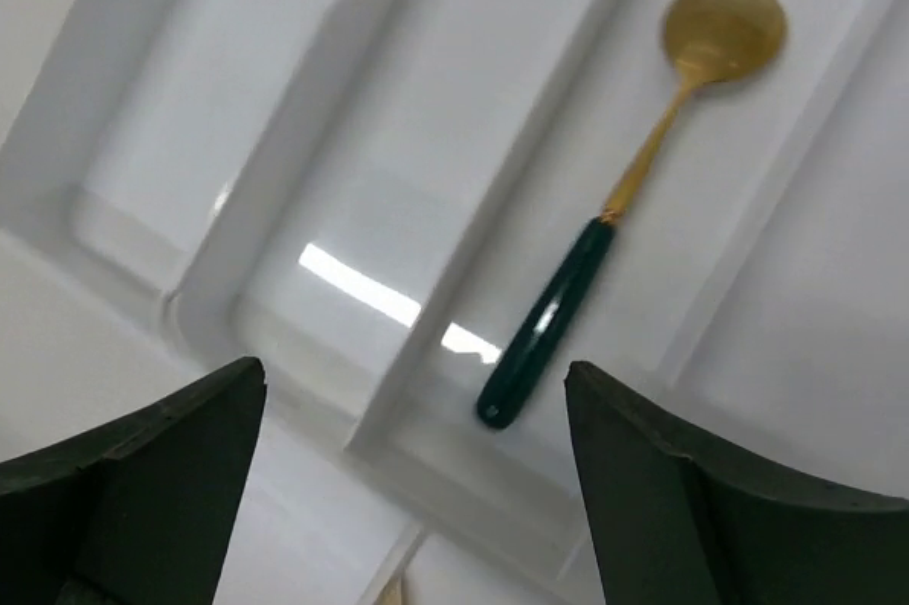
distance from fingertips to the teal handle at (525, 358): 67 mm.
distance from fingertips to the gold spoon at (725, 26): 162 mm.
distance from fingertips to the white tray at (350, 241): 102 mm.
